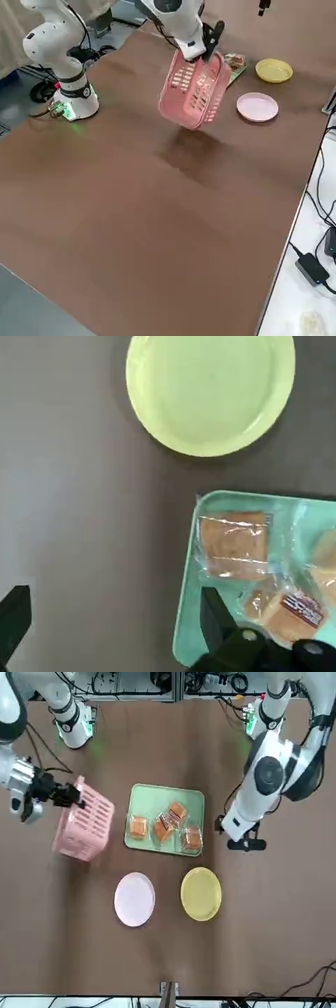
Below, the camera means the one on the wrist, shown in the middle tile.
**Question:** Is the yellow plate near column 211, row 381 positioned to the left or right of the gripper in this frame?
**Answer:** Right.

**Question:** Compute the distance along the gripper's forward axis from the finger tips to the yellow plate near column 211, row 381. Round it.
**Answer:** About 0.20 meters.

